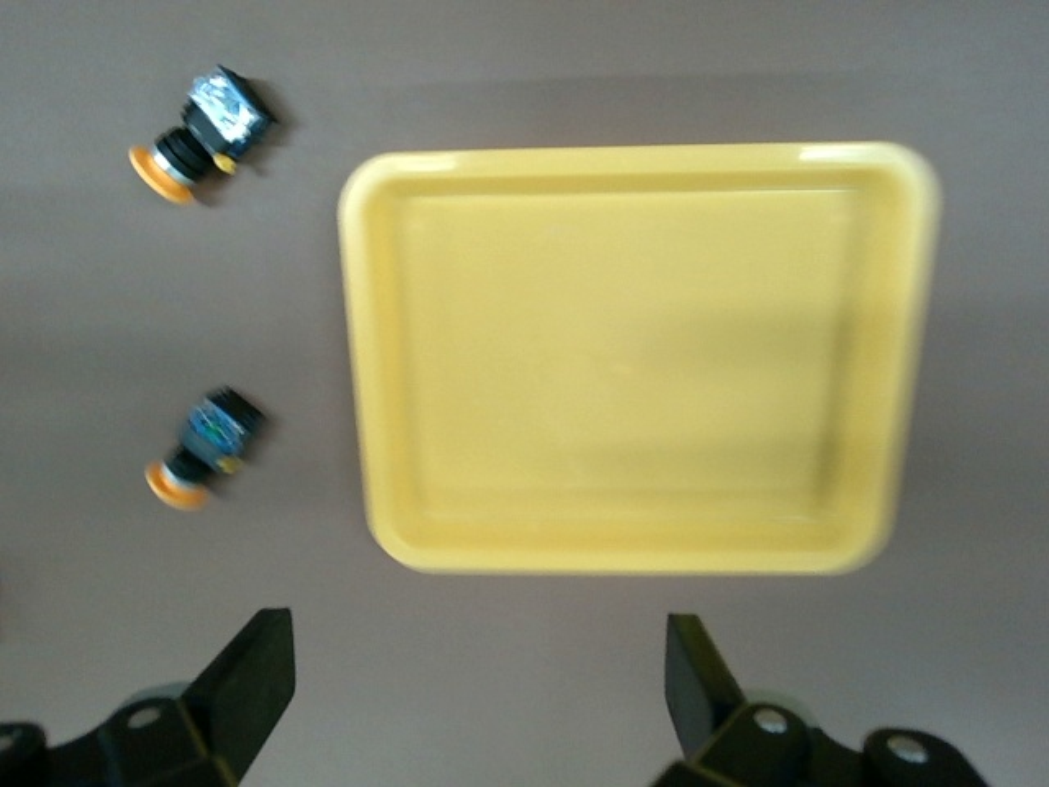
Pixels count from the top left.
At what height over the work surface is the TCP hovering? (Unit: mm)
~263 millimeters
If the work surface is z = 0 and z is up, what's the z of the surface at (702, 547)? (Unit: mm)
~20 millimeters
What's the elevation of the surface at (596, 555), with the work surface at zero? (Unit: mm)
~26 millimeters
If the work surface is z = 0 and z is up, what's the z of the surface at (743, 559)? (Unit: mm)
~26 millimeters
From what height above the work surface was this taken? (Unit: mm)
~403 millimeters
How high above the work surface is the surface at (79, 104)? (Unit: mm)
~0 millimeters
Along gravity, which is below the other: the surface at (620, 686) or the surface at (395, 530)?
the surface at (620, 686)
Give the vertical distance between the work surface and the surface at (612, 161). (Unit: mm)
~28 millimeters
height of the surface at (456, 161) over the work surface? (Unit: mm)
~29 millimeters
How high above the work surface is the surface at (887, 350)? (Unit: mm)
~18 millimeters
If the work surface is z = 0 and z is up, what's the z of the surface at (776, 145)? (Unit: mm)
~22 millimeters
